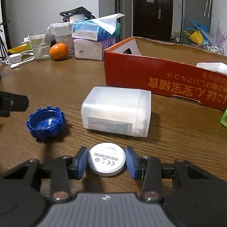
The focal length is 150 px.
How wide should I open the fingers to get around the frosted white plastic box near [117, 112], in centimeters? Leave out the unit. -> 8
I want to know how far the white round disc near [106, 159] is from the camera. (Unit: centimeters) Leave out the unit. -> 14
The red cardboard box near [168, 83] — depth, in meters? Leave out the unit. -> 0.25
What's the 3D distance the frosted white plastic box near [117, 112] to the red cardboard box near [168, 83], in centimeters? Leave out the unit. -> 13
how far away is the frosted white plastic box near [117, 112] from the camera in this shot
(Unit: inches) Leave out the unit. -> 7
